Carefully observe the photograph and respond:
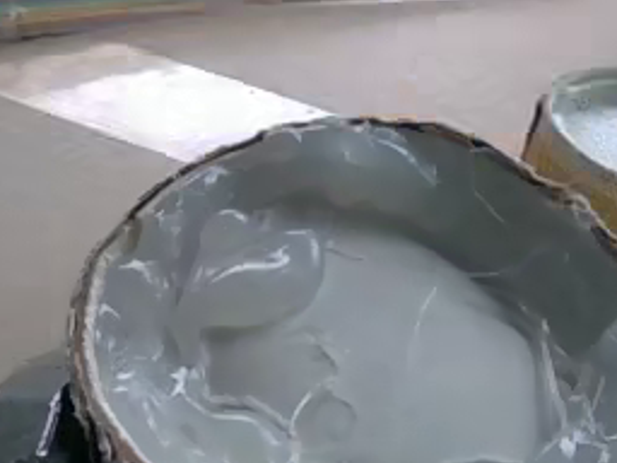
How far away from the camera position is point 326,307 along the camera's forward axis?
0.089 meters

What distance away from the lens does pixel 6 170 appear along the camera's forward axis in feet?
0.994

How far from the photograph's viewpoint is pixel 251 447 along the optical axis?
0.077m

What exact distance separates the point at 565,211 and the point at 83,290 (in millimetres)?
46

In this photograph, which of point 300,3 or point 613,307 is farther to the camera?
point 300,3

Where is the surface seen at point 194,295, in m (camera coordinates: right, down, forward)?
(-0.011, 0.006, 0.087)

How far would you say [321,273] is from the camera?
0.300 ft

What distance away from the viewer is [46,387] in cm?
8.2

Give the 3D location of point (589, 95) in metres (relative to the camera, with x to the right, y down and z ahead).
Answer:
(0.061, -0.030, 0.210)

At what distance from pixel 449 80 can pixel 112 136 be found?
0.451ft

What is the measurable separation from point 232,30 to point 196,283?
1.059 ft

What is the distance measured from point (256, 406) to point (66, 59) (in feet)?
1.014

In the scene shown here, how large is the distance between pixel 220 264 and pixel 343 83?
28.7cm

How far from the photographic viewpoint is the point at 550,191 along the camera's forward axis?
9.4cm

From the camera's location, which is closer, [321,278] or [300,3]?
[321,278]

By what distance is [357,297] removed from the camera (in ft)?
0.297

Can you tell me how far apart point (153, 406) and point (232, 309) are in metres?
0.014

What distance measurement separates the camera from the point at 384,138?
9.8 centimetres

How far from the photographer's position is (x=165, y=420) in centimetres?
7.7

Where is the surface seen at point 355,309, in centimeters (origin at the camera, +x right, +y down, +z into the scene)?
(0.4, 0.7, 8.9)
